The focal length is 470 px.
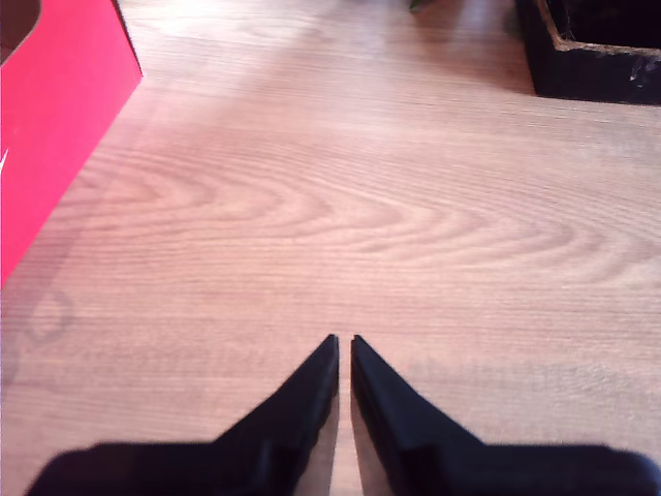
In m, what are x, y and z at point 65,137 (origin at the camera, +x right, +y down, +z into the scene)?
(-0.145, -0.059, 0.253)

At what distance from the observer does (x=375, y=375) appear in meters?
0.104

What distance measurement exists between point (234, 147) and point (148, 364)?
13.4 cm

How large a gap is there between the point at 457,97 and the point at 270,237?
0.155 m

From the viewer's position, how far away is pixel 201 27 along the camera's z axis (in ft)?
1.113

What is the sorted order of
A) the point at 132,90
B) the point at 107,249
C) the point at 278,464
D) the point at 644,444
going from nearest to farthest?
the point at 278,464 < the point at 644,444 < the point at 107,249 < the point at 132,90

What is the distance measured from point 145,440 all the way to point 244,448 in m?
0.169

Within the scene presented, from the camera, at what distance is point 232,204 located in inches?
10.29

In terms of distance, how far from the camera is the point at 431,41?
1.087 ft

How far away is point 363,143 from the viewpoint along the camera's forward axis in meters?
0.285

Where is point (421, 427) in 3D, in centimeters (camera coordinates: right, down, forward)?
(1.5, 3.2, 8.3)

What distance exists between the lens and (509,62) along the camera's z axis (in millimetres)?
321

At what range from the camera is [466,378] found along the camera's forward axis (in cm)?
21.3

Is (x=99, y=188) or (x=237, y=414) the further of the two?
(x=99, y=188)

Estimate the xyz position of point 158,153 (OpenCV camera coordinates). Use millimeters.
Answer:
(-106, -56, 280)

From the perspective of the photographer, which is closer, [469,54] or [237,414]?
[237,414]

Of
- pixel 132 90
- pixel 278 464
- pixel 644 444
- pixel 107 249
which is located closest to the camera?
pixel 278 464

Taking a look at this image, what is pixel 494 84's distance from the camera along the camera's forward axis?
0.310 metres

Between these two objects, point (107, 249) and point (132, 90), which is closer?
point (107, 249)

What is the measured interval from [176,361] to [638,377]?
0.211 metres

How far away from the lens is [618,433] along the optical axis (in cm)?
20.2

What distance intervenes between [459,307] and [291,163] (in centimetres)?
12.6

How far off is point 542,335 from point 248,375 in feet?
0.456
